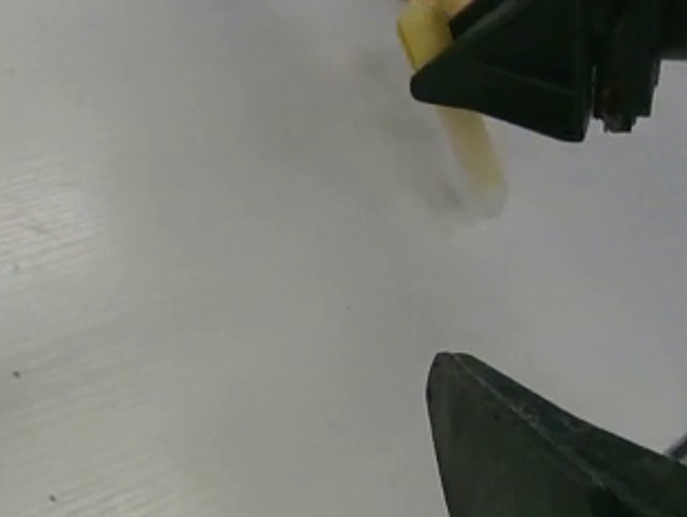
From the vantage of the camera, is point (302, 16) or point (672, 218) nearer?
point (302, 16)

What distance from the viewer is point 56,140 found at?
31.4cm

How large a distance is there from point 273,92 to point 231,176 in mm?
50

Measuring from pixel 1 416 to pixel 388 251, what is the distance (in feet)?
0.673

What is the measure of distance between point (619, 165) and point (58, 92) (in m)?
0.385

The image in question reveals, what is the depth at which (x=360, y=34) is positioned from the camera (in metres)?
0.440

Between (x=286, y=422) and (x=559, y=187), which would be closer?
(x=286, y=422)

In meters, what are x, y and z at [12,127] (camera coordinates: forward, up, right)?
(0.303, 0.048, -0.120)

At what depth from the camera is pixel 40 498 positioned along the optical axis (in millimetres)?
284

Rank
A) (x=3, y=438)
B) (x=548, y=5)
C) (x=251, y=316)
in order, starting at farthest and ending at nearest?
(x=251, y=316) > (x=548, y=5) > (x=3, y=438)

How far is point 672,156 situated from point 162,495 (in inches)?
18.04

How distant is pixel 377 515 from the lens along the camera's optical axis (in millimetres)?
386

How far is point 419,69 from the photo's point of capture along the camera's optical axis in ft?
1.254

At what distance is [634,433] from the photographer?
1.753 feet

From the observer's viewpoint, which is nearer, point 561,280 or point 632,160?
point 561,280

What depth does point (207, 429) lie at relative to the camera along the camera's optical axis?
0.335 meters

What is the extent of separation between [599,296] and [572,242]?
37 millimetres

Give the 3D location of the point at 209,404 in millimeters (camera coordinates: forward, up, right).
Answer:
(337, -58, -53)

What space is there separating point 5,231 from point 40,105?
0.052 m

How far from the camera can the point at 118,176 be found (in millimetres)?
330

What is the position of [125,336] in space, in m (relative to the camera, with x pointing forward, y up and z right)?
(0.318, -0.029, -0.082)

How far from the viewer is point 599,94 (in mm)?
348

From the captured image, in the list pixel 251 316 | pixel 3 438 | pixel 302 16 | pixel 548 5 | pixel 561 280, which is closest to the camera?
pixel 3 438
